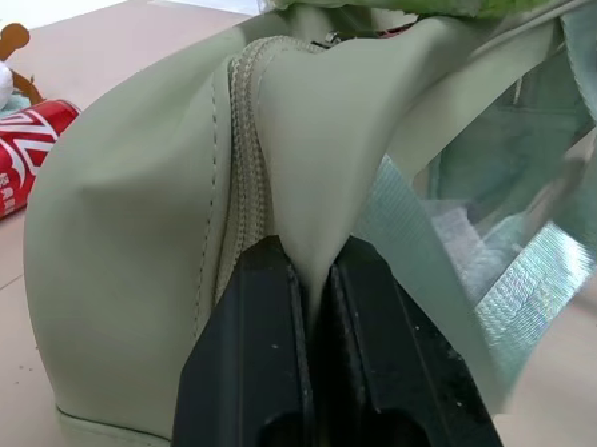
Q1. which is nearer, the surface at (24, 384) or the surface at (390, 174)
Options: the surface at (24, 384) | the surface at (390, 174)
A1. the surface at (390, 174)

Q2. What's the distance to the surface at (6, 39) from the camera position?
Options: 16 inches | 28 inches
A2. 16 inches

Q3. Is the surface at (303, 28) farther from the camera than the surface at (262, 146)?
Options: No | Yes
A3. Yes

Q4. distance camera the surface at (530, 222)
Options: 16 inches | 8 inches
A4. 8 inches

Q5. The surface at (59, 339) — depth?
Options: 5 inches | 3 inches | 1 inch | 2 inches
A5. 5 inches

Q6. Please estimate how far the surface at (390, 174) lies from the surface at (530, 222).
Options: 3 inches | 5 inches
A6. 5 inches

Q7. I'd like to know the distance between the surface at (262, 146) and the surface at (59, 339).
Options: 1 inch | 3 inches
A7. 3 inches

